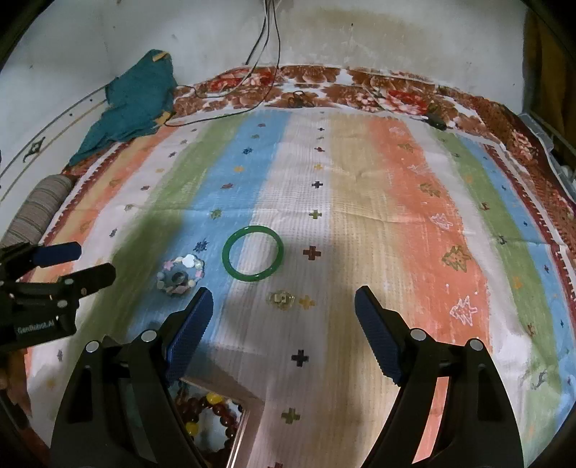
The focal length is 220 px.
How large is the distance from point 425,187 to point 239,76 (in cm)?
81.7

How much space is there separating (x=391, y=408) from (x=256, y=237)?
0.241 metres

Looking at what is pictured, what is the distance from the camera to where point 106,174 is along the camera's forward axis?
442 millimetres

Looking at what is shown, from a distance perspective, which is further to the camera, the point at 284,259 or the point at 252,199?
the point at 252,199

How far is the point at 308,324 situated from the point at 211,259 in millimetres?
139

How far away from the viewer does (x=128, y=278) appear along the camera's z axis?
0.787ft

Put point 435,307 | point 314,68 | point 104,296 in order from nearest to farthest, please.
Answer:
point 435,307, point 104,296, point 314,68

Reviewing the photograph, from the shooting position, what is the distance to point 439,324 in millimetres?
180

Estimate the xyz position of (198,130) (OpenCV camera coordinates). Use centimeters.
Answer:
(-23.7, -28.0, 51.0)

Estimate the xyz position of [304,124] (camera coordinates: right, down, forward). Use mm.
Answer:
(39, -260, 474)

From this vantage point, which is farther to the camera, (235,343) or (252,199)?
(252,199)

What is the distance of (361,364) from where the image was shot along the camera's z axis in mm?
167

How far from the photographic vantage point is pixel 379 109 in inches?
21.00

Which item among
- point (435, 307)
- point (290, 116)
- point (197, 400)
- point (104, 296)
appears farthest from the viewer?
point (290, 116)

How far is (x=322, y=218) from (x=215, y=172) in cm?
21.5

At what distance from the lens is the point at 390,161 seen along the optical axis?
0.360 m

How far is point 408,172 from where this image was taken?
1.105 feet

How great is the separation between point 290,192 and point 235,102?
50.8 cm

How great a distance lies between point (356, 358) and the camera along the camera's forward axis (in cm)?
17.1

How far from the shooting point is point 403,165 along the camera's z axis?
0.352m

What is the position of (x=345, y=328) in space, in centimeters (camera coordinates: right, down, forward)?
(5.4, 8.8, 19.2)

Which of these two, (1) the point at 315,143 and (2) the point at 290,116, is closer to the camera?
(1) the point at 315,143

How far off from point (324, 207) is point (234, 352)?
20.7 cm
